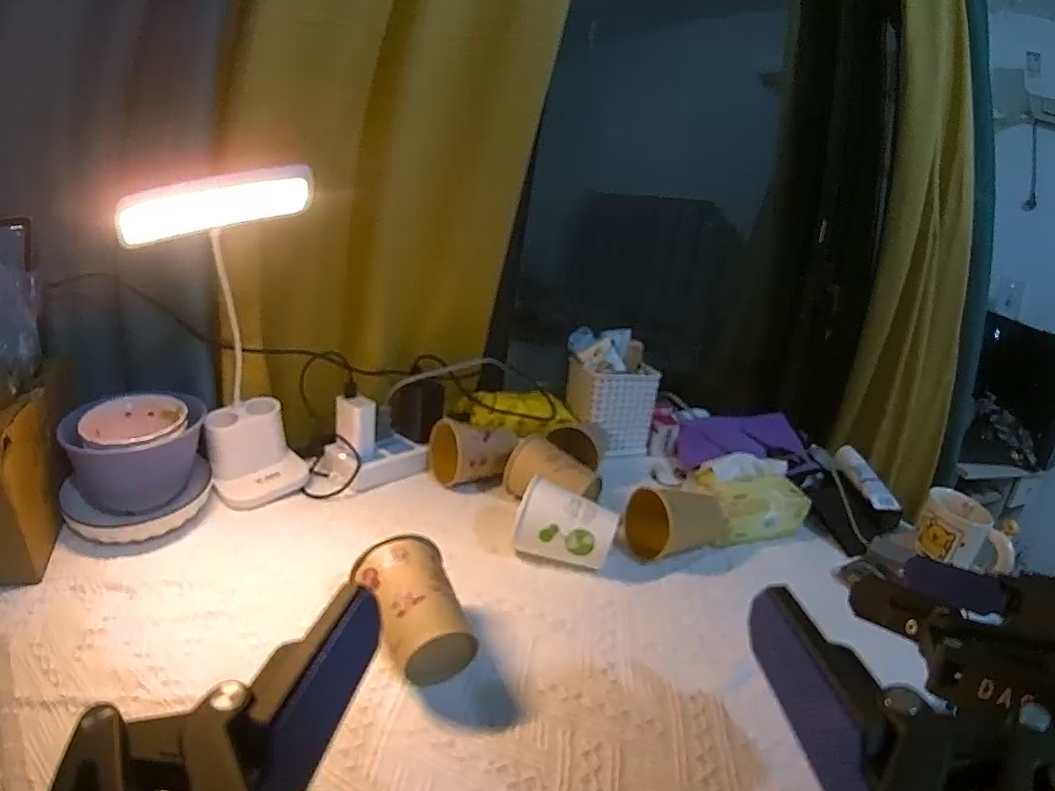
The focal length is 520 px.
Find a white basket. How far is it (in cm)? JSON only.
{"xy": [618, 403], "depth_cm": 65.5}
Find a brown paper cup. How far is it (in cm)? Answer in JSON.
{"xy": [426, 631], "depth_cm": 28.4}
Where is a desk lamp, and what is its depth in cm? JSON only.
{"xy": [253, 463], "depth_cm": 46.9}
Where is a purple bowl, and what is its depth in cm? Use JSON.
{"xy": [136, 478], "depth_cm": 33.3}
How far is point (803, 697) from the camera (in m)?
0.08
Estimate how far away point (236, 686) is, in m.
0.07
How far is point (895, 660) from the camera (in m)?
0.38
